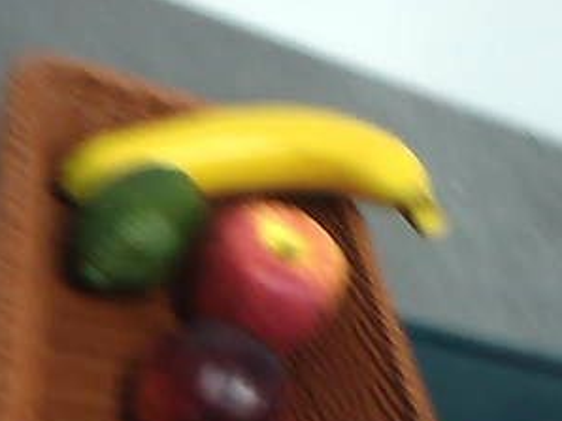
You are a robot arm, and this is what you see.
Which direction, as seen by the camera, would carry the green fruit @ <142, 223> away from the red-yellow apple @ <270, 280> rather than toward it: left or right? Left.
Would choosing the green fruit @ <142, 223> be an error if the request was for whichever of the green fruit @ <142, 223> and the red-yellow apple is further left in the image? No.
